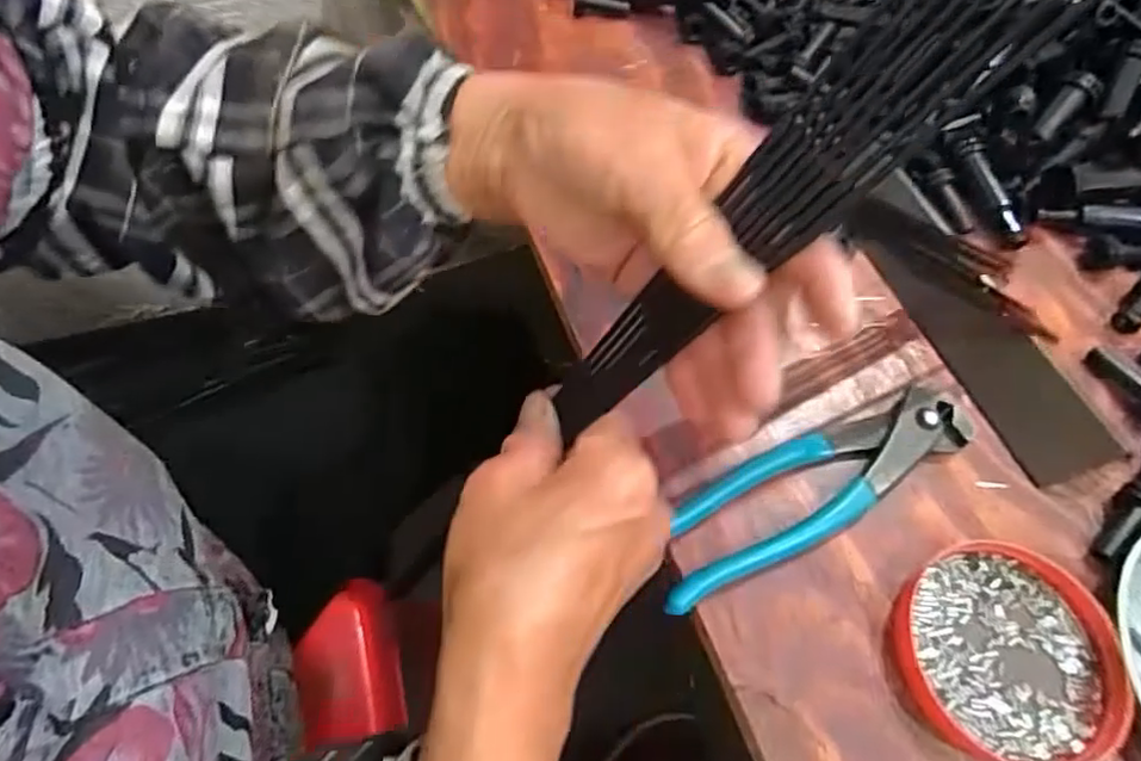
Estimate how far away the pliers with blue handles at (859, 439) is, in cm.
32.3
